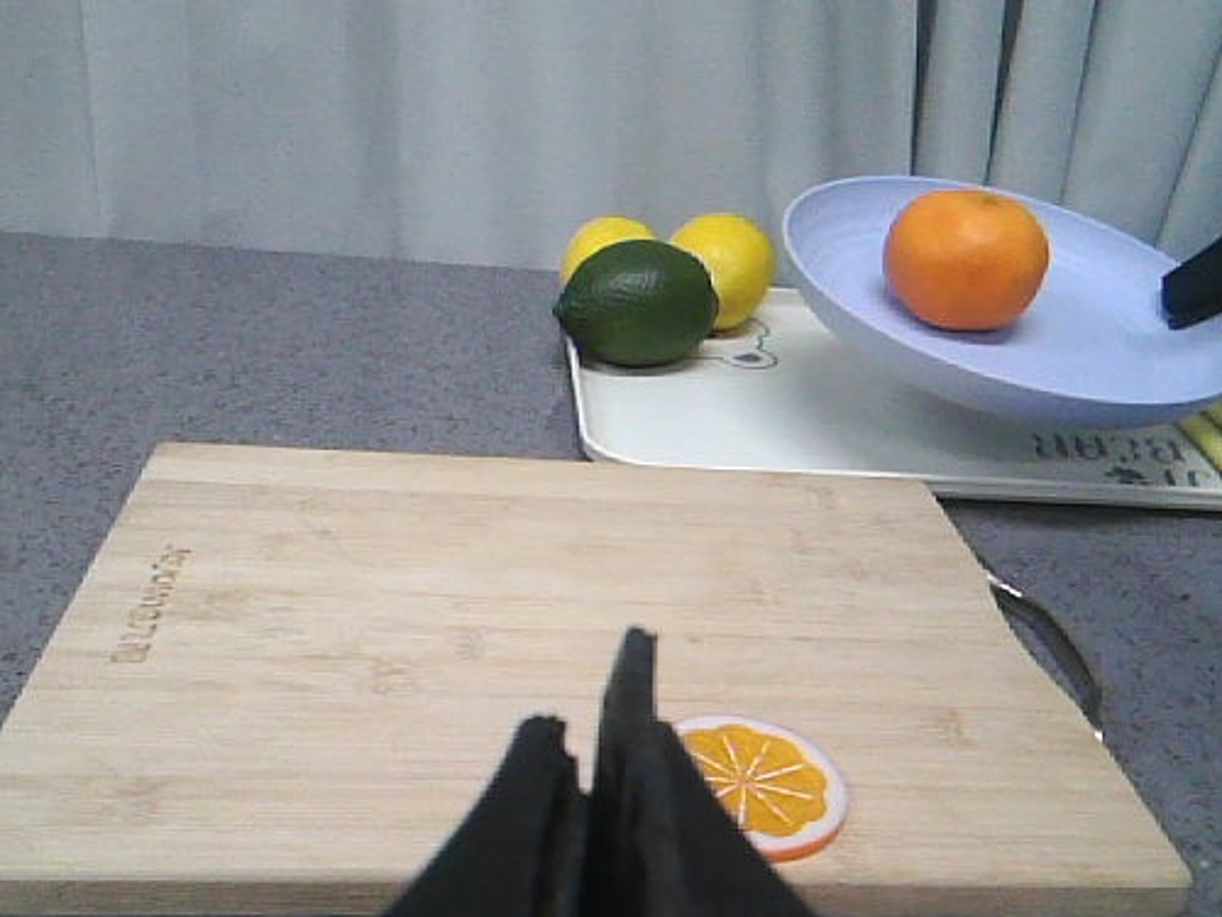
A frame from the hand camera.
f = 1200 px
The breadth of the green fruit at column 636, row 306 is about 3.4 in.
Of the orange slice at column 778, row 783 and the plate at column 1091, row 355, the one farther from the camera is the plate.
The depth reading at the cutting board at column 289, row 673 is 14.6 in.
